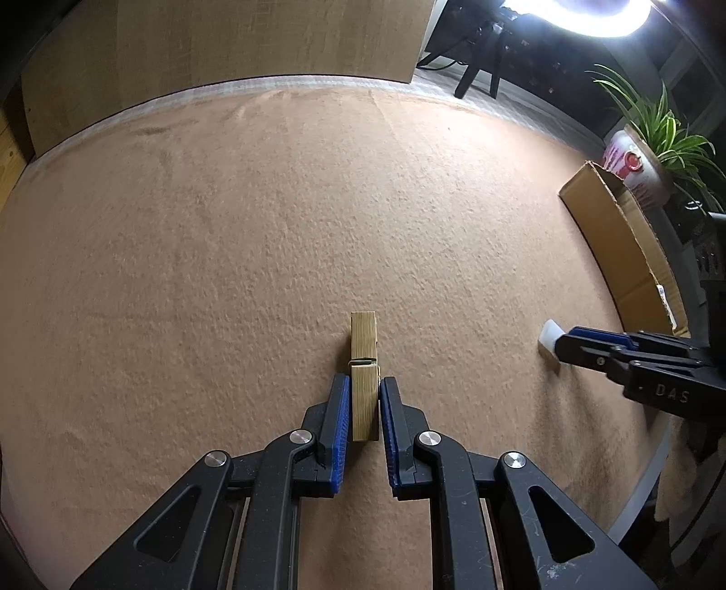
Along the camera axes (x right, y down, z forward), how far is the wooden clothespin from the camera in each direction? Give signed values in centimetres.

(0.0, 1.3, 12.8)

